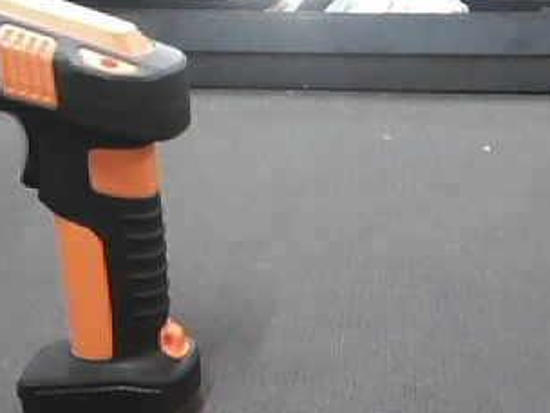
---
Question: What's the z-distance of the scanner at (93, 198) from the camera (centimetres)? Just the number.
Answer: 35.9

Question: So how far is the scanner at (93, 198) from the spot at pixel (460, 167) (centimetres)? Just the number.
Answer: 41.0

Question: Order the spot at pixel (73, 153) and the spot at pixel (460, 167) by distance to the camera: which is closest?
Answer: spot at pixel (73, 153)

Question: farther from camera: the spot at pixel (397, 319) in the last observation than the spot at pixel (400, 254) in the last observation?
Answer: No.

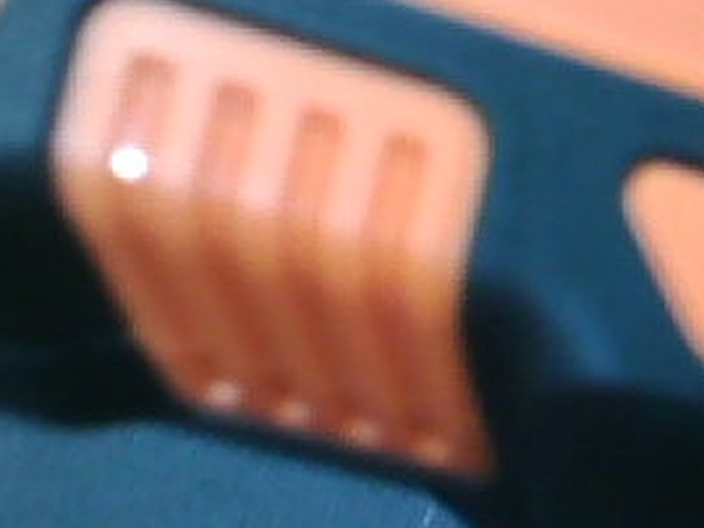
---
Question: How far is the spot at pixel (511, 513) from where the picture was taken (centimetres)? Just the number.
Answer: 7.1

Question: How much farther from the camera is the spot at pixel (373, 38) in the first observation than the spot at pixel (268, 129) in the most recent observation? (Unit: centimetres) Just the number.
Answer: 87.2

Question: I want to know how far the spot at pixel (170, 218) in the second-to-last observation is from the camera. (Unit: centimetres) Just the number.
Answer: 62.6

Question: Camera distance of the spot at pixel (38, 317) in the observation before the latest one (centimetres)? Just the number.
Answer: 48.5

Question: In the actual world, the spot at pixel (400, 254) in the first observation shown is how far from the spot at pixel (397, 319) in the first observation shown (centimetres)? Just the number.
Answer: 8.8

